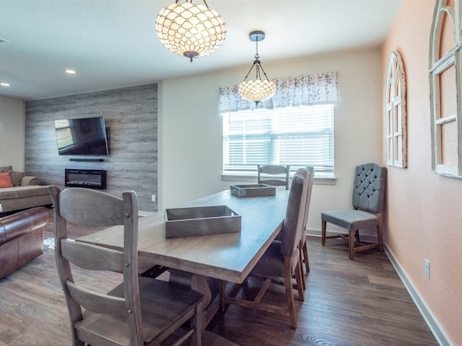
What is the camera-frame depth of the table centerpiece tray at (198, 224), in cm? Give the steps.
Edges: (165, 224), (241, 218)
Real size across the view ≈ 37.1 cm
Size in the image = √((241 - 165)² + (224 - 218)²) = 76 px
Focal length ≈ 260 px
Depth = focal length × real size / size in the image = 260 × 37.1 / 76 = 126.9 cm
